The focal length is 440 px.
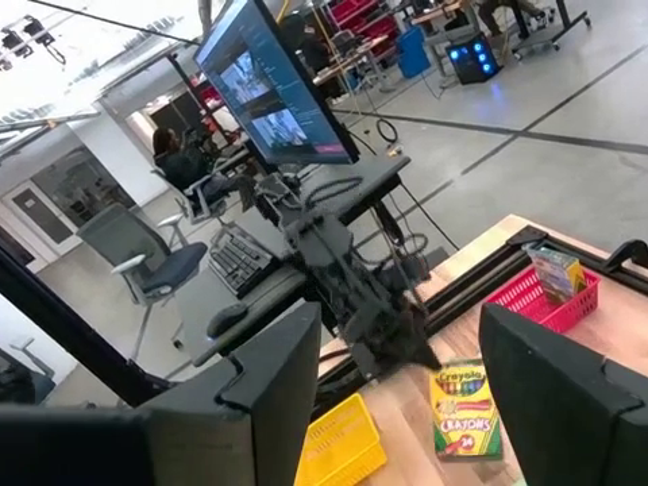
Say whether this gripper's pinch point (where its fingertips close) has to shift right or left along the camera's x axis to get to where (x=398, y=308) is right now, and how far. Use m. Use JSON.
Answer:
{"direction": "right", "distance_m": 0.071}

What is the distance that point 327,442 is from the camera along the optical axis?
0.716 m

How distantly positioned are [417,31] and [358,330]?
233.89 inches

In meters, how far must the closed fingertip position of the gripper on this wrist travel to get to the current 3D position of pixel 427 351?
0.439

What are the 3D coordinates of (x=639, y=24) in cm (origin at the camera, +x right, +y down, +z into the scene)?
(287.7, -199.4, 376.2)

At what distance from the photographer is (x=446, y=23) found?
5270 mm

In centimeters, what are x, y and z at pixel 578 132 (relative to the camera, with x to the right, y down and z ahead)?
(174.7, -75.6, 287.0)

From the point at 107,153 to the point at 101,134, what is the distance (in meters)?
0.196

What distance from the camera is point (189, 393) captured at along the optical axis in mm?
65

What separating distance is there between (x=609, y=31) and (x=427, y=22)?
6.848ft

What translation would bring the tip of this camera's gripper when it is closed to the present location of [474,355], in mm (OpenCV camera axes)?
(230, 167, 598)

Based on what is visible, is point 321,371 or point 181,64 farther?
point 181,64

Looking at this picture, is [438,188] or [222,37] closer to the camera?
[222,37]

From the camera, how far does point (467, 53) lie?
4.806 meters

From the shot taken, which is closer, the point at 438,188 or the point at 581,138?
the point at 581,138

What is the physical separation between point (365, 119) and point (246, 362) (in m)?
5.782

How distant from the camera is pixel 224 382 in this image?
0.068 metres

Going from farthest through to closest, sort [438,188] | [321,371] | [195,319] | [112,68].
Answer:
[112,68], [438,188], [195,319], [321,371]

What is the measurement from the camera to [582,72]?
3.623 metres

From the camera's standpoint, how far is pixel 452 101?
4.851 meters

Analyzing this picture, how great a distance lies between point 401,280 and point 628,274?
1.294 ft

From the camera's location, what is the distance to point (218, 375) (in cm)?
7.0

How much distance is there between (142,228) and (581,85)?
3.564 metres

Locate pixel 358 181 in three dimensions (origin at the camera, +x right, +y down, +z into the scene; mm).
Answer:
(101, -175, 1253)

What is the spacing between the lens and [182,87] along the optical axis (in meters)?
4.882

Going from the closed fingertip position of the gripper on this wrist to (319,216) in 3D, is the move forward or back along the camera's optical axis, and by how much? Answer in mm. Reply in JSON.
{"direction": "forward", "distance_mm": 422}

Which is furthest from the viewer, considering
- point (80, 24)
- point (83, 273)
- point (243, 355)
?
point (83, 273)
